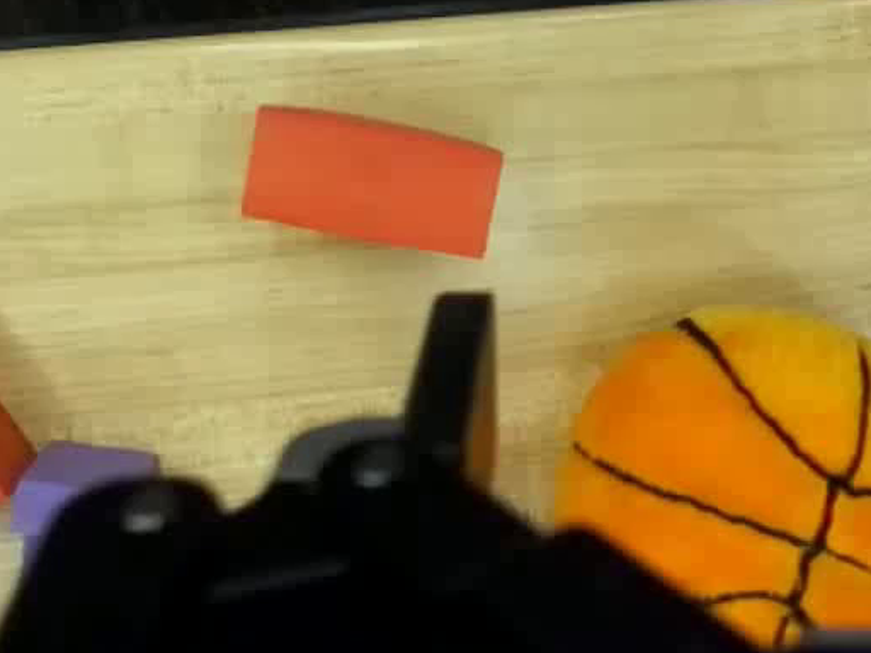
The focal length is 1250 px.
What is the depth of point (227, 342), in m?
0.450
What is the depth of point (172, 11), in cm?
133.7
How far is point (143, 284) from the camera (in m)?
0.443
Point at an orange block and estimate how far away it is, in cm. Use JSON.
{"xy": [356, 177], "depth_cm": 42.0}
